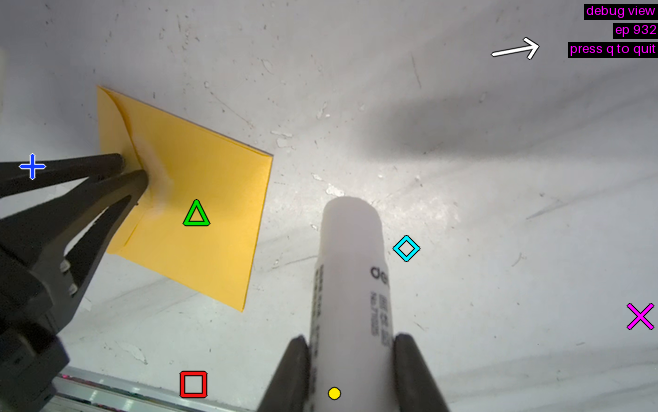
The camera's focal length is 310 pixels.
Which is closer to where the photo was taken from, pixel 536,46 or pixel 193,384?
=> pixel 536,46
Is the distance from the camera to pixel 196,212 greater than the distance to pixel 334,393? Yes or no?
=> Yes
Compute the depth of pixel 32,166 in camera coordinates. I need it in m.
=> 0.156
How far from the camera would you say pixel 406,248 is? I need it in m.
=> 0.169
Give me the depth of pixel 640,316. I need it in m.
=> 0.147
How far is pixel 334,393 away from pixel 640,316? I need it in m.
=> 0.167
